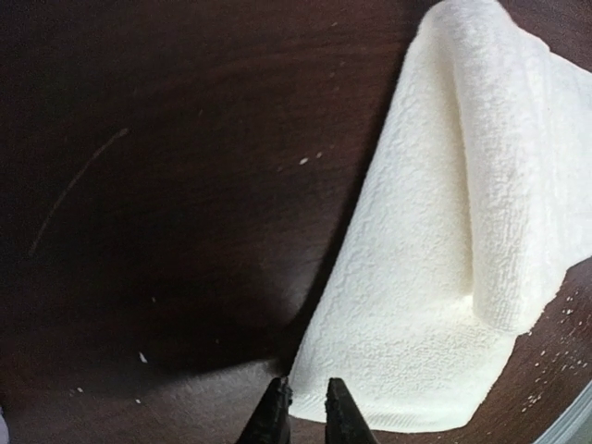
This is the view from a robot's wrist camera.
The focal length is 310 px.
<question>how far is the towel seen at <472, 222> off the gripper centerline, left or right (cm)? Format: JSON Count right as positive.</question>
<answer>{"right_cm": 6.2}</answer>
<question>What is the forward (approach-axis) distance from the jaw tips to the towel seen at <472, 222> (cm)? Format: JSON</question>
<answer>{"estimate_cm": 3.5}</answer>
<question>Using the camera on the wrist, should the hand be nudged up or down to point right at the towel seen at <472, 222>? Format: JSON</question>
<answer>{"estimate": "up"}</answer>
